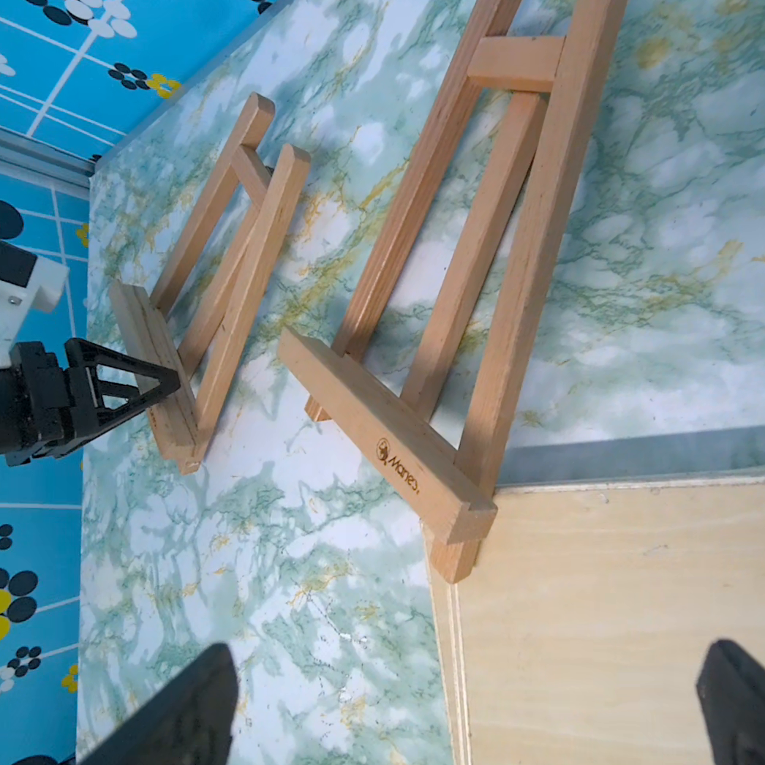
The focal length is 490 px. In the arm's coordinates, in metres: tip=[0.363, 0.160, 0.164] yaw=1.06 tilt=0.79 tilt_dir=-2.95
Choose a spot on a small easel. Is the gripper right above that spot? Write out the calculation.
Small easel: pixel (188, 413)
Going straight down, the gripper lands at: (643, 549)
Offset right in the picture ≈ -0.372 m
Offset up in the picture ≈ 0.069 m
Picture right, in the arm's axes = (cos(yaw), sin(yaw)) = (cos(1.06), sin(1.06)) = (0.489, 0.872)
Picture up, in the arm's axes = (-sin(yaw), cos(yaw)) = (-0.872, 0.489)
Move = offset right * picture right + offset up * picture up = -0.372 * (0.489, 0.872) + 0.069 * (-0.872, 0.489) = (-0.242, -0.291) m
Target = tip + move = (0.363, 0.160) + (-0.242, -0.291) = (0.121, -0.131) m
Length of the move = sqrt((-0.242)^2 + (-0.291)^2) = 0.378 m
Lined up (within 0.02 m)? 0.378 >= 0.02, so no
